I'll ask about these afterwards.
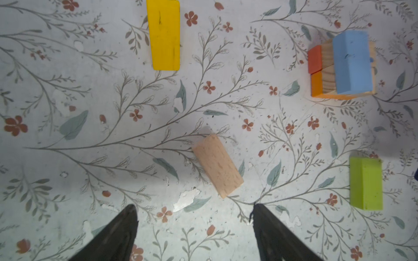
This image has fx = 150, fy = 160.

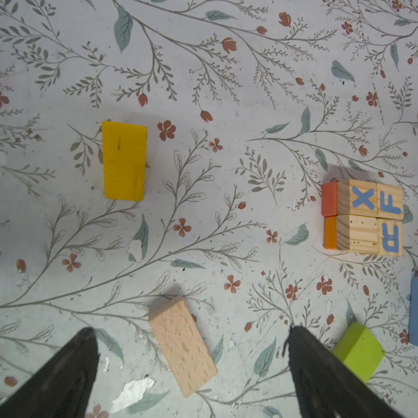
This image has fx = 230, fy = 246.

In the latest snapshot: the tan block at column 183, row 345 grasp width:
3.1 centimetres
